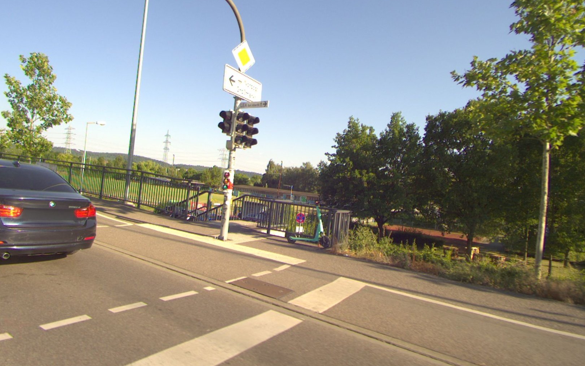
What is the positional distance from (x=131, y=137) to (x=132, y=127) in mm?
371

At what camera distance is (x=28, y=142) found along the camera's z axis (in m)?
18.5

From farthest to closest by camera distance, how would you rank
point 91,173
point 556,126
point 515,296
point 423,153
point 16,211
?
point 423,153, point 91,173, point 556,126, point 515,296, point 16,211

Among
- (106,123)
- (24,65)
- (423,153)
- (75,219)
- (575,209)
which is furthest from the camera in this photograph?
(423,153)

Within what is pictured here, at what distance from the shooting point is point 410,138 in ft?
121

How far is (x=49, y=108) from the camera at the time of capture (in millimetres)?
20062

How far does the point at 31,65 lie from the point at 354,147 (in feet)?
90.6

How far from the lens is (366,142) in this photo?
34.7 m

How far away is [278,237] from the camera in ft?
34.1

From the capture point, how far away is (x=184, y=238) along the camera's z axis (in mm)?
8571

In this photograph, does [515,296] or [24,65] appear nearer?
[515,296]

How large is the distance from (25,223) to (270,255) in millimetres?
4764

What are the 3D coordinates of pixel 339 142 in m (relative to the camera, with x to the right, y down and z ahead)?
(5.09, -4.31, 39.52)

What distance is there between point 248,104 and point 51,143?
15706 millimetres

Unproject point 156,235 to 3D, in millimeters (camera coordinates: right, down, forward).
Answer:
(-3389, 1248, 8625)

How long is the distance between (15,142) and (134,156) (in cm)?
1085

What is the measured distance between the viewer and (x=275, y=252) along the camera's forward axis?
323 inches

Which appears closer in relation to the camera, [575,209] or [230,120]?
[230,120]

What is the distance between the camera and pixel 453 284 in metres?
7.04

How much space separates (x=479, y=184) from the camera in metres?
30.9

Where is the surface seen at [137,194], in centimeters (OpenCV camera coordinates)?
(-575, 42, 1287)

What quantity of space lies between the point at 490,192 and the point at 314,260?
3003cm

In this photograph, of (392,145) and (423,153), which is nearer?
(392,145)
